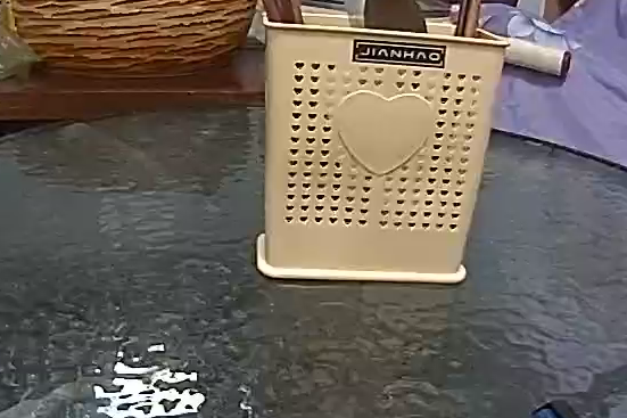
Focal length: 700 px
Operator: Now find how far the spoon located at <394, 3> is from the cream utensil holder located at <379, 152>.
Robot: 9.1 cm
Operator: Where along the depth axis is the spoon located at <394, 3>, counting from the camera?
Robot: 40.1 cm
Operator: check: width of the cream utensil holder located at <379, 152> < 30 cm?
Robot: yes
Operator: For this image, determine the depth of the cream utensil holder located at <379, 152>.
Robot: 39.8 cm
